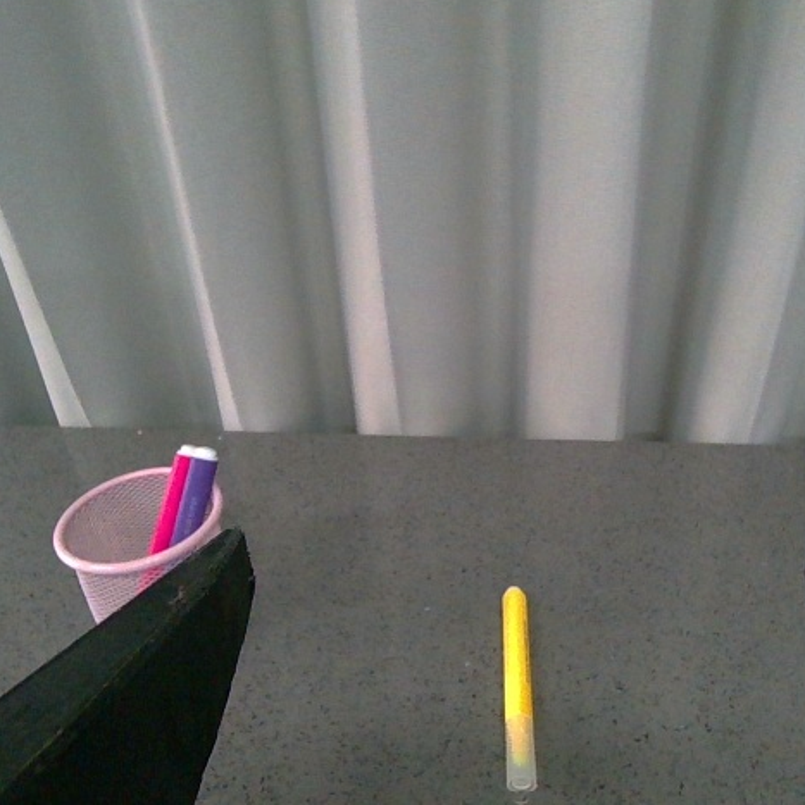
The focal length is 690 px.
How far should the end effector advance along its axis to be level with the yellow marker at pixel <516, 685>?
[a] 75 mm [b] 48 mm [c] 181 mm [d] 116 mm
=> [c]
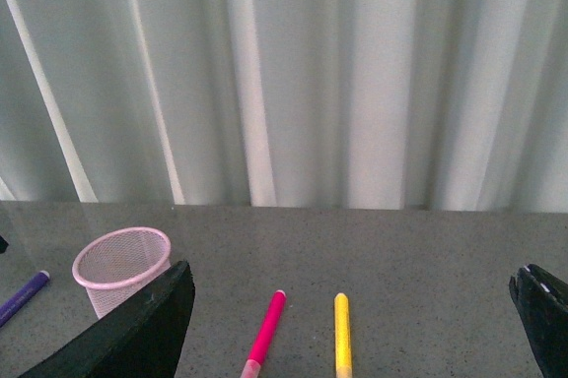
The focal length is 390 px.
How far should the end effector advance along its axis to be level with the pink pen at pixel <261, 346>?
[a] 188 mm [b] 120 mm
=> [a]
